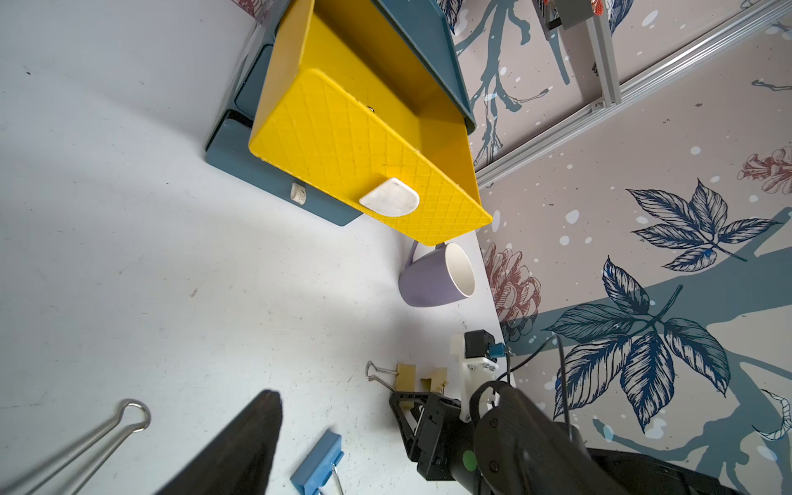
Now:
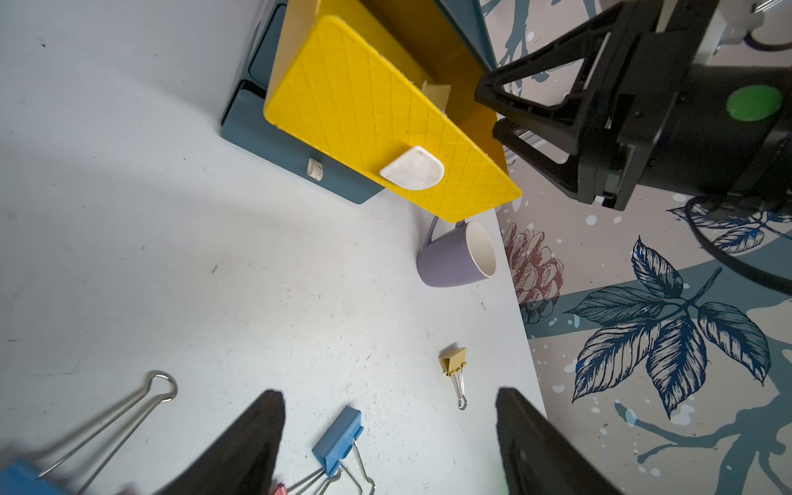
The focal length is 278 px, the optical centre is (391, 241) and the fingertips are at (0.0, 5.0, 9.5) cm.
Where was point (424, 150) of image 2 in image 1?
[399, 182]
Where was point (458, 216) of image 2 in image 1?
[435, 240]
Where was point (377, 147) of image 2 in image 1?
[356, 178]
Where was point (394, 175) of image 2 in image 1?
[373, 203]
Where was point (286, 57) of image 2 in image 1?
[271, 99]
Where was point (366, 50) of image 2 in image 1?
[344, 97]
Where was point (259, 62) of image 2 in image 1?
[245, 95]
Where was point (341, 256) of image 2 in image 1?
[323, 278]
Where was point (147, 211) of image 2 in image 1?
[127, 235]
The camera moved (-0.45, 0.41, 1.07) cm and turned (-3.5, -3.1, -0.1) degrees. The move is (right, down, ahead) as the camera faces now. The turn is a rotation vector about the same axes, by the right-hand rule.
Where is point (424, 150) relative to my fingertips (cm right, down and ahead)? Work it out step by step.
Match in image 1: (399, 182)
Lens distortion: small, but non-square pixels can throw off triangulation
Depth by eye ≈ 16.6 cm
Right of the camera ≈ 2.0 cm
Down from the camera ≈ -5.1 cm
Offset = (right, down, depth) - fingertips = (2.0, -5.1, 16.6) - (0.0, 5.0, 9.5) = (2.0, -10.1, 7.1) cm
Would closing now pinch that exact spot? no
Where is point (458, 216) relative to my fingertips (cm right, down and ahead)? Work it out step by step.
Match in image 1: (435, 240)
Lens distortion: small
Without the rotation = (435, 240) rotated by (3.5, 3.1, 0.1) degrees = (451, 223)
Disparity in x = 451 - 458 = -7 px, too small to triangulate
Depth by eye ≈ 25.2 cm
Right of the camera = (x - centre x) × depth / focal length = (458 - 391) × 25.2 / 278 = 6.1 cm
Down from the camera = (y - centre y) × depth / focal length = (216 - 241) × 25.2 / 278 = -2.3 cm
Offset = (right, down, depth) - fingertips = (6.1, -2.3, 25.2) - (0.0, 5.0, 9.5) = (6.1, -7.3, 15.7) cm
Would closing now pinch that exact spot? no
